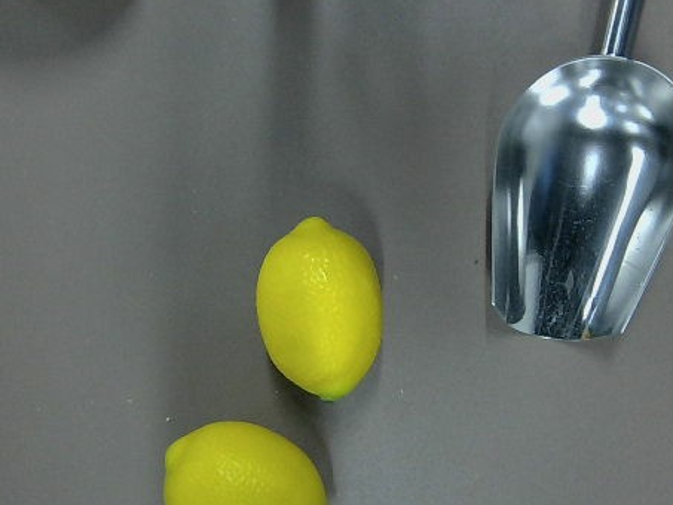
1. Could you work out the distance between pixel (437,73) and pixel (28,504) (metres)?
0.342 m
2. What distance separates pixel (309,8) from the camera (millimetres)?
395 mm
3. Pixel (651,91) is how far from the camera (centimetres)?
33.3 cm
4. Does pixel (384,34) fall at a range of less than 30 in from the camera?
yes
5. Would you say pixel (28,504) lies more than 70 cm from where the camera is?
no
